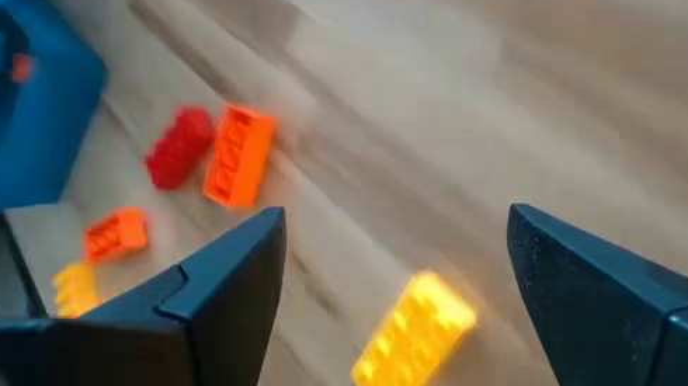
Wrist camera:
> Find the true width of the rounded red block at (x=173, y=159). I need it in centimetres.
3.2
> I want the one farther from the camera, the yellow block at (x=428, y=320) or the rounded red block at (x=173, y=159).
rounded red block
